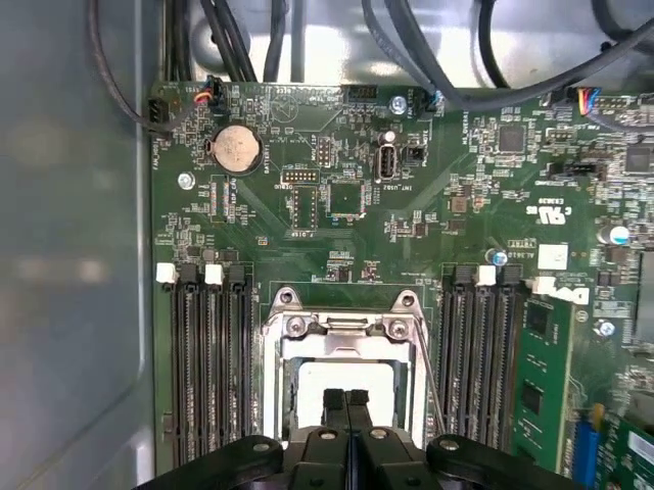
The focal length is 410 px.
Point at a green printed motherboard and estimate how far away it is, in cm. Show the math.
Position in the image: (334, 224)
Edges: (156, 278), (638, 280)
Size in pixels = √((638 − 156)² + (280 − 278)²) = 482 px
Real size ≈ 21.6 cm
Depth = focal length × real size ÷ size in pixels = 410 × 21.6 ÷ 482 = 18.4 cm
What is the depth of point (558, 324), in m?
0.16
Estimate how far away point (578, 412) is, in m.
0.19
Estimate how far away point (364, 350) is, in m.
0.18
